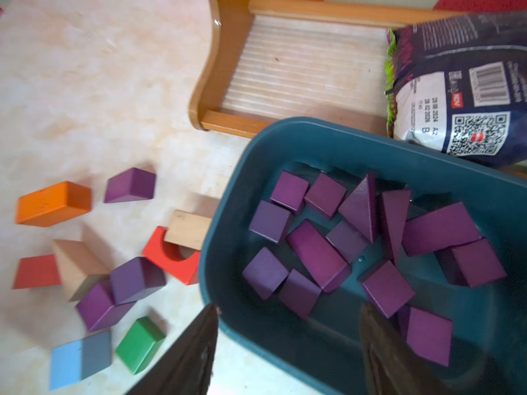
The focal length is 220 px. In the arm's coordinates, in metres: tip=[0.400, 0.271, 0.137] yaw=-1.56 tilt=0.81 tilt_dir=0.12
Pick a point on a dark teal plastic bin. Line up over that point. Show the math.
Dark teal plastic bin: pixel (525, 344)
Going straight down, the gripper lands at: (301, 294)
Offset right in the picture ≈ 0.156 m
Offset up in the picture ≈ -0.028 m
Picture right, in the arm's axes = (cos(yaw), sin(yaw)) = (cos(-1.56), sin(-1.56)) = (0.011, -1.000)
Picture up, in the arm's axes = (-sin(yaw), cos(yaw)) = (1.000, 0.011)
Move = offset right · picture right + offset up · picture up = 0.156 · (0.011, -1.000) + (-0.028) · (1.000, 0.011) = (-0.026, -0.156) m
New position = tip + move = (0.400, 0.271) + (-0.026, -0.156) = (0.374, 0.115) m
Length of the move = √((-0.026)² + (-0.156)²) = 0.158 m
Lined up already (within 0.02 m)? 0.158 ≥ 0.02, so no
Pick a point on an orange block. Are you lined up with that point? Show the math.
Orange block: pixel (61, 202)
Going straight down, the gripper lands at: (301, 294)
Offset right in the picture ≈ -0.252 m
Offset up in the picture ≈ 0.081 m
Picture right, in the arm's axes = (cos(yaw), sin(yaw)) = (cos(-1.56), sin(-1.56)) = (0.011, -1.000)
Picture up, in the arm's axes = (-sin(yaw), cos(yaw)) = (1.000, 0.011)
Move = offset right · picture right + offset up · picture up = -0.252 · (0.011, -1.000) + 0.081 · (1.000, 0.011) = (0.078, 0.253) m
New position = tip + move = (0.400, 0.271) + (0.078, 0.253) = (0.478, 0.524) m
Length of the move = √(0.078² + 0.253²) = 0.265 m
Lined up (within 0.02 m)? 0.265 ≥ 0.02, so no
